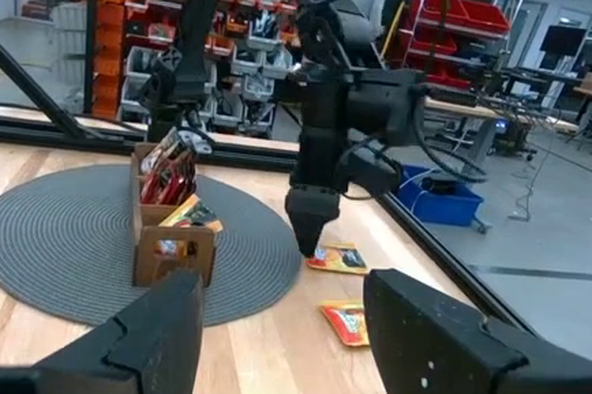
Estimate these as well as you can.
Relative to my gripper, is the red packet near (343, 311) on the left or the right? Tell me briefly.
Should be right.
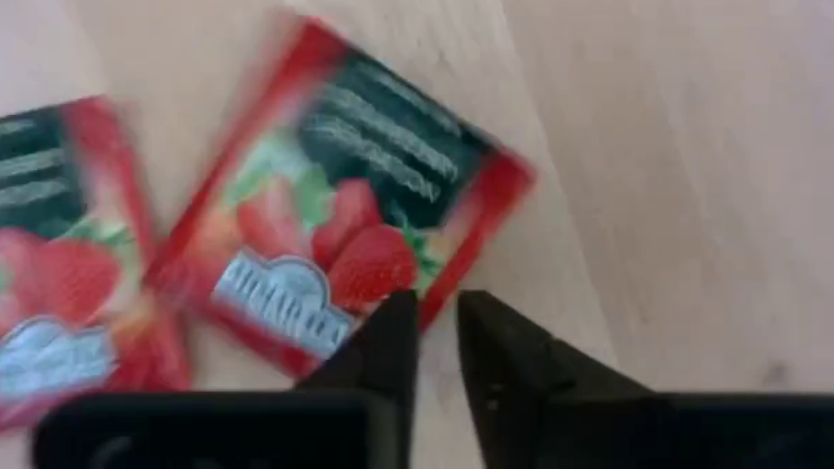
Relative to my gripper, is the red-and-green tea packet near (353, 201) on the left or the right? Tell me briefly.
Should be left.
